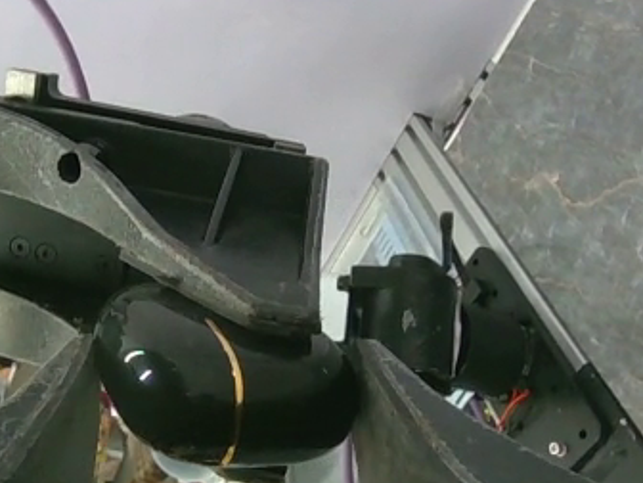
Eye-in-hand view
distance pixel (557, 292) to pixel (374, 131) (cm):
31.3
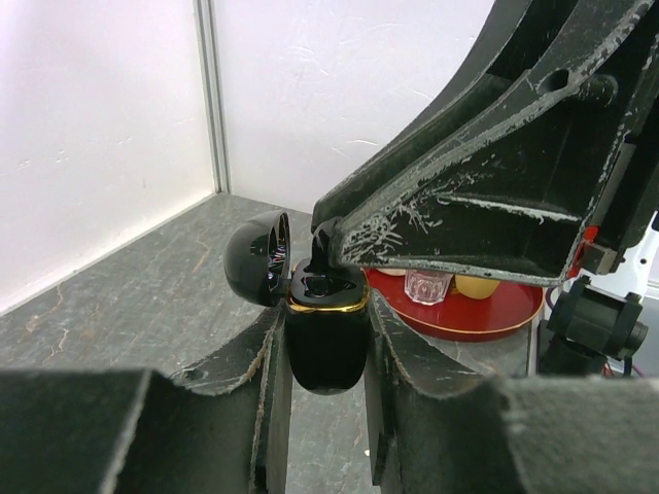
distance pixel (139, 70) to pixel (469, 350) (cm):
73.0
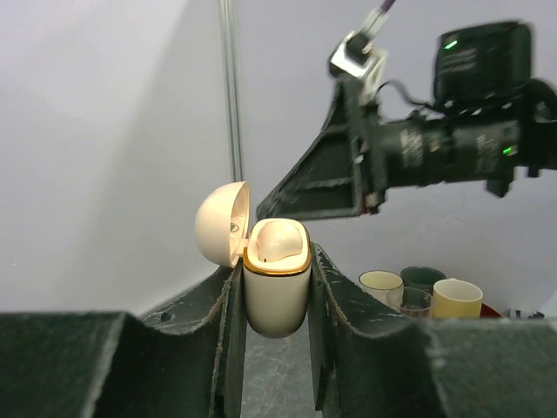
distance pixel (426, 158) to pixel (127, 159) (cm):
65.6
